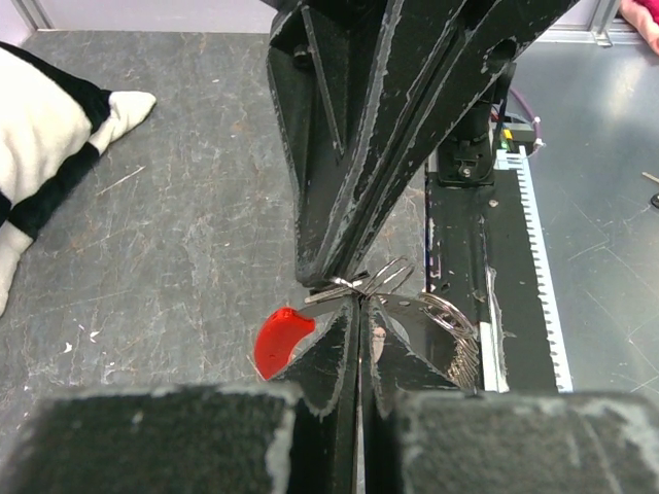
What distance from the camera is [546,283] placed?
44.9 cm

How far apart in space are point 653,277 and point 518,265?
141 millimetres

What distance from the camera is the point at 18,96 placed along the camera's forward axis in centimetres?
51.1

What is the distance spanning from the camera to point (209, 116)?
66.2 cm

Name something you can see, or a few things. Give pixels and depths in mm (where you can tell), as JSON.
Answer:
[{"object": "red sleeve", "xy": [281, 340], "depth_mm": 169}, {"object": "keyring", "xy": [443, 324]}]

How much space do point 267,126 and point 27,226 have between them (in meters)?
0.314

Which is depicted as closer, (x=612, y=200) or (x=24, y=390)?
(x=24, y=390)

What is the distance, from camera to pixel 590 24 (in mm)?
734

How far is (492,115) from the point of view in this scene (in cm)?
61.5

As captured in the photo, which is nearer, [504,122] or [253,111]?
[504,122]

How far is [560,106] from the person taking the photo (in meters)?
0.618

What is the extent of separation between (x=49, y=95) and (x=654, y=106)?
793mm

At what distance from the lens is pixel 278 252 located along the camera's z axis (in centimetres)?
50.4

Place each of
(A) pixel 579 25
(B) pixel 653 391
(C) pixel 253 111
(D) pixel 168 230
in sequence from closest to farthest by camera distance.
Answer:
(B) pixel 653 391, (D) pixel 168 230, (C) pixel 253 111, (A) pixel 579 25

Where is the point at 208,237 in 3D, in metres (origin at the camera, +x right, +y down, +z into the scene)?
(-0.138, -0.011, 0.526)

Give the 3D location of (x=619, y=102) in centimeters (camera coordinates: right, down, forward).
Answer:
(42.4, -21.2, 61.4)

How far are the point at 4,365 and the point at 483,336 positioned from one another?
461 mm

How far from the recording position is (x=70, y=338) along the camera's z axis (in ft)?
1.514
